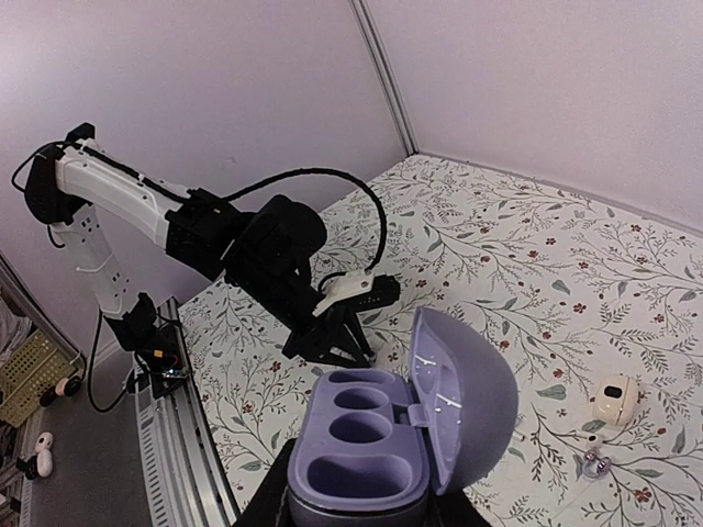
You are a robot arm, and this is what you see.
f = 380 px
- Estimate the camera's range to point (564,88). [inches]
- 19.9 inches
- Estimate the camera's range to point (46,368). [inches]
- 26.9 inches
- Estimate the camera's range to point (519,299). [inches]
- 18.1 inches
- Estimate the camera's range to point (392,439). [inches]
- 2.8 inches
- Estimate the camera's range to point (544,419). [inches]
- 12.8 inches
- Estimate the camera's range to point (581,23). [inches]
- 15.9 inches
